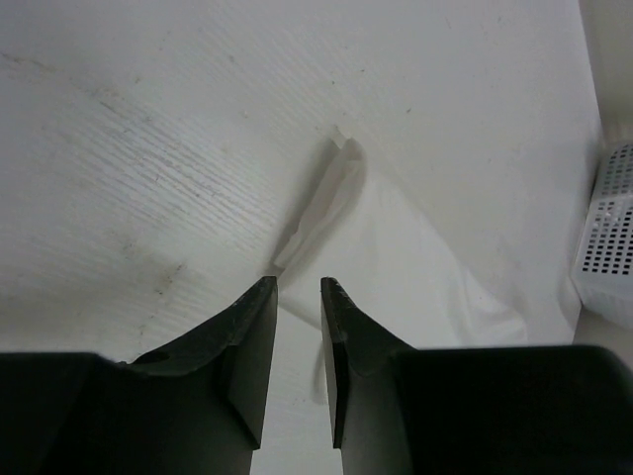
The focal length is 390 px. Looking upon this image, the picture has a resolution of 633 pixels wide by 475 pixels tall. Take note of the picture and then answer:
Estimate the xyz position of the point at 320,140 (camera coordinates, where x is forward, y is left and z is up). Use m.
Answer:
(0.221, -0.007, 0.059)

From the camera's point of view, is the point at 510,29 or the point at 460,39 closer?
the point at 460,39

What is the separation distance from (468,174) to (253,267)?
0.241 meters

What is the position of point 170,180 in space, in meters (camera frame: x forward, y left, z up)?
(0.165, 0.059, 0.027)

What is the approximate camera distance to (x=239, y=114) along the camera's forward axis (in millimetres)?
183

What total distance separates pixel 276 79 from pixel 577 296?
0.758 metres

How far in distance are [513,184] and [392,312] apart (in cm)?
24.6

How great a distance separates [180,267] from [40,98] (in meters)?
0.082

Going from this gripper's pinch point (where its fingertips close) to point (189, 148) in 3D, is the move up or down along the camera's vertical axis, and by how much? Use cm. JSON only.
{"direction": "up", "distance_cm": 5.8}

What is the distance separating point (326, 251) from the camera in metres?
0.229

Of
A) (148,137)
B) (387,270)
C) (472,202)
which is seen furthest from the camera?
(472,202)

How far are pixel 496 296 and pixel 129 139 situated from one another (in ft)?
1.348

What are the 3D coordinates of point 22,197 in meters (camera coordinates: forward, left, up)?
(0.131, 0.099, 0.016)

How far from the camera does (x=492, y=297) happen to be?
41.7cm

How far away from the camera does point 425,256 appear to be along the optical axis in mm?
316

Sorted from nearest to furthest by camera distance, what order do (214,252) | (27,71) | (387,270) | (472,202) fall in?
(27,71), (214,252), (387,270), (472,202)

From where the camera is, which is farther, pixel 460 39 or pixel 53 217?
pixel 460 39

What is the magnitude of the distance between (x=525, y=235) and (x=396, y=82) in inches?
12.52

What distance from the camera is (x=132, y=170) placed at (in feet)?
0.505

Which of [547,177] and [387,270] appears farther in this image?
[547,177]

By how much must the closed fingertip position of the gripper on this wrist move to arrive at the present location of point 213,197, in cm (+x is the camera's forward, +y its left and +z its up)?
(3.0, 4.0, 3.8)

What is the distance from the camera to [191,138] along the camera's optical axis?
0.169 m

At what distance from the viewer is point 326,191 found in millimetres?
227

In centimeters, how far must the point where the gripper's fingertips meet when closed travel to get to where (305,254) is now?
7.3

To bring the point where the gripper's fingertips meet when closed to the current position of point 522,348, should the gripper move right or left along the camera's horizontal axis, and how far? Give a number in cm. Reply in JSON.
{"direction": "right", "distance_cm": 2.4}

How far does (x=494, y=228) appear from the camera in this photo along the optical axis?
1.339ft

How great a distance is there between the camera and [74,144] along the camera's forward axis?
13.9 cm
